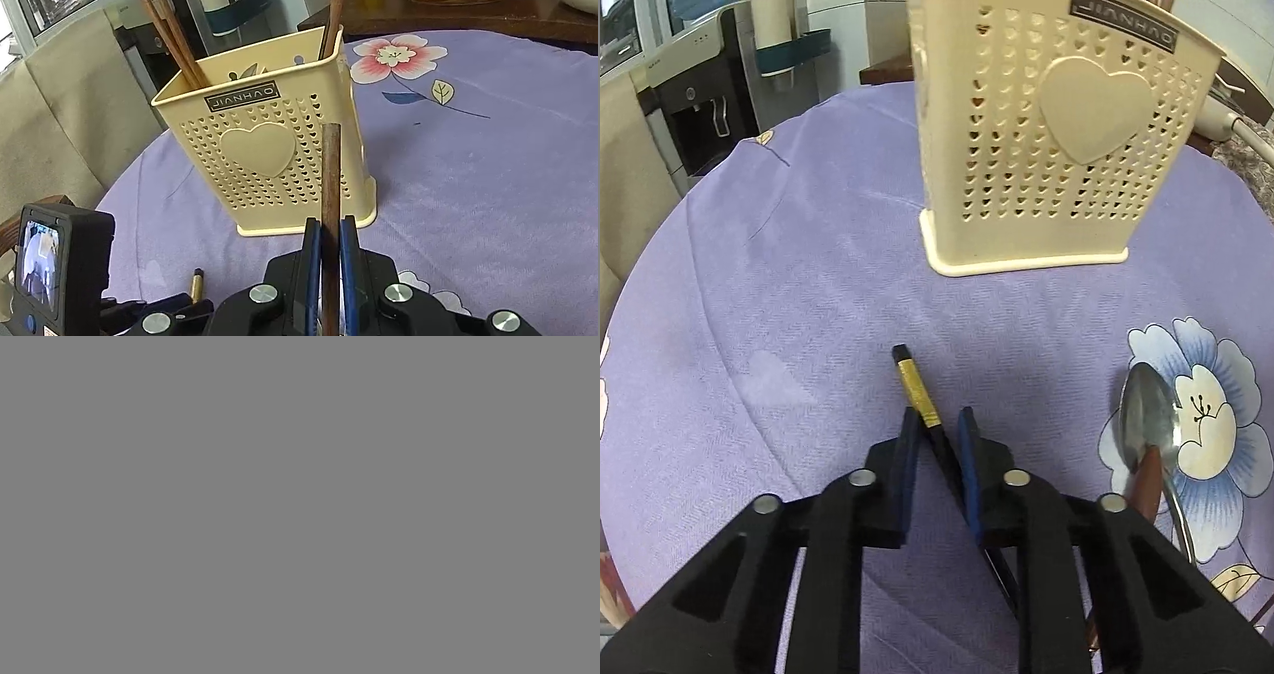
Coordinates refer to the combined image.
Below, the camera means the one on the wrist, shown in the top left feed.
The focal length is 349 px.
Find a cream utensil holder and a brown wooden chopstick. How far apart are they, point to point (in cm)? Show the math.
Cream utensil holder: at (270, 146), depth ≈ 24.3 cm
Brown wooden chopstick: at (331, 186), depth ≈ 13.0 cm
Gap across the image ≈ 4.4 cm
Depth gap = 24.3 − 13.0 = 11.3 cm
Total distance = √(gap across the image² + depth gap²) = √(4.4² + 11.3²) = 12.1 cm
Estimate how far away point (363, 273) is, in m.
0.087
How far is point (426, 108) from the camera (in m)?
0.401
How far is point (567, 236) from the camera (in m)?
0.210
